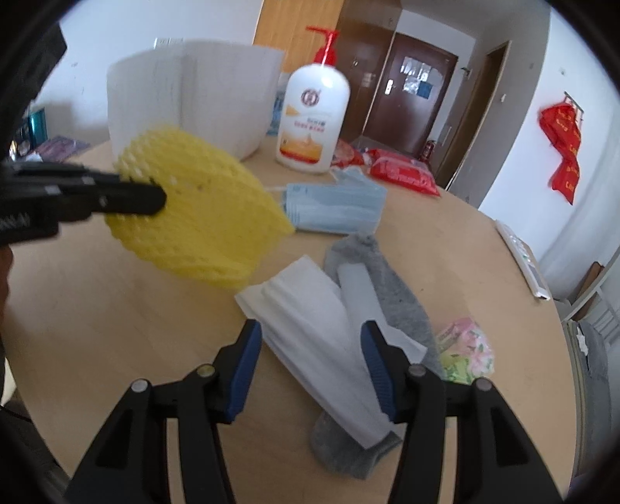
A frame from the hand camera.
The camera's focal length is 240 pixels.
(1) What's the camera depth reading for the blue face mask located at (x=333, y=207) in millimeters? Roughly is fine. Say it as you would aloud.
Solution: Two hundred ten millimetres
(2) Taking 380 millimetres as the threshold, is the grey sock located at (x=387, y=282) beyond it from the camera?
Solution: No
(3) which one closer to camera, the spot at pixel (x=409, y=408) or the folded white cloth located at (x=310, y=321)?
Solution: The spot at pixel (x=409, y=408)
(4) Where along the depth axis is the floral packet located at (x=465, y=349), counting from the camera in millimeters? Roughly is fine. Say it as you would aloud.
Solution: One hundred thirty-two millimetres
